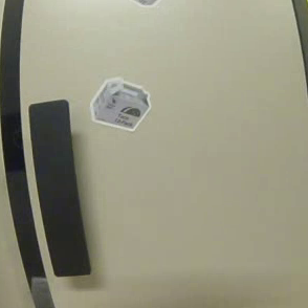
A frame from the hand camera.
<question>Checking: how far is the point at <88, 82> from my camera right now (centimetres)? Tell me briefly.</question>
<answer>25.2cm, roughly.</answer>
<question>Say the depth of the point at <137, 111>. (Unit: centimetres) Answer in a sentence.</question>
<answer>The camera is 25.4cm from the point at <137, 111>.</answer>
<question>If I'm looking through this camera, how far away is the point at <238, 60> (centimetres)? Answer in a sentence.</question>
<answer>The depth is 26.1cm.</answer>
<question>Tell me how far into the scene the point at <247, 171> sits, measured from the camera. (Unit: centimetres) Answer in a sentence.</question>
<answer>I'd say 26.0cm.</answer>
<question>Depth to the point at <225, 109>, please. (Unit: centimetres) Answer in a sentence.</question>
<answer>I'd say 25.9cm.</answer>
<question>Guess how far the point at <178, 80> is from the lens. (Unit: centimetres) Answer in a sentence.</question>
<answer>That's 25.6cm.</answer>
